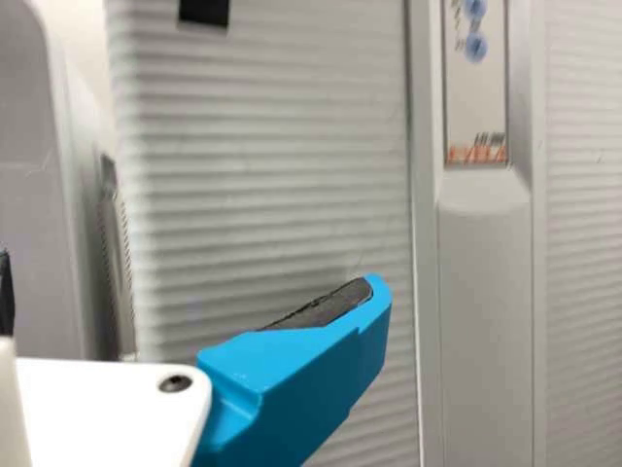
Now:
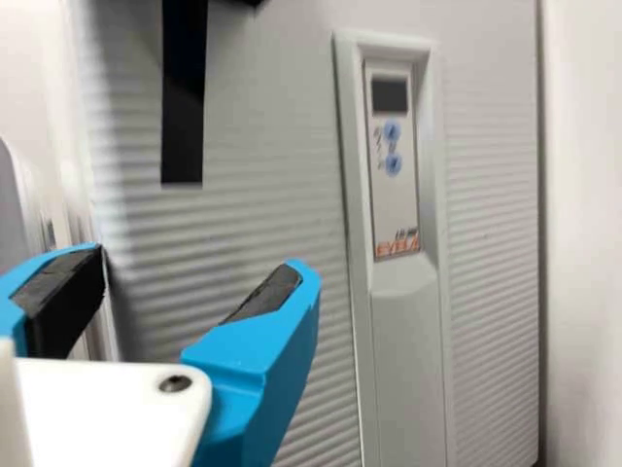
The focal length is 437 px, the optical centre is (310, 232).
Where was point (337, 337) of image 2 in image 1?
[391, 254]
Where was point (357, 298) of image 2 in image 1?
[419, 208]
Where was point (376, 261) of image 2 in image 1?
[447, 167]
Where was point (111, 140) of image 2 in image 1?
out of view
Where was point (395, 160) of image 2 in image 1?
[478, 41]
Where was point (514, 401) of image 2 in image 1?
out of view
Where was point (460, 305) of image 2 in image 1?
[560, 243]
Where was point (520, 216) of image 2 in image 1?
out of view
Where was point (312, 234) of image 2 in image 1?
[364, 119]
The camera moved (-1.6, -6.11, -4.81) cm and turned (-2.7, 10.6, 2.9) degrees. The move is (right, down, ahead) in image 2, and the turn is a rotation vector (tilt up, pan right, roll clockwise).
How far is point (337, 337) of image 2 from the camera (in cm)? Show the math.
Same point in image 1: (391, 254)
Lens distortion: small
With the camera's turn undone = (391, 254) rotated by (2.7, -10.6, -2.9) degrees = (310, 231)
Shift in y = 231 - 337 = -106 px
Pixels from centre = 231 - 232 = -1 px
Depth = (focal length * move down - pixels from centre * move ahead) / shift = (437 * (-6.11) - (-1) * (-4.81)) / (-106) = (-2670.07 - 4.81) / (-106) = -2674.88 / (-106) = 25.2 cm
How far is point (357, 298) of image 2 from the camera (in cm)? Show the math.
Same point in image 1: (419, 208)
Lens distortion: small
With the camera's turn undone = (419, 208) rotated by (2.7, -10.6, -2.9) degrees = (334, 185)
Shift in y = 185 - 298 = -113 px
Pixels from centre = 185 - 232 = -47 px
Depth = (focal length * move down - pixels from centre * move ahead) / shift = (437 * (-6.11) - (-47) * (-4.81)) / (-113) = (-2670.07 - 226.07) / (-113) = -2896.14 / (-113) = 25.6 cm
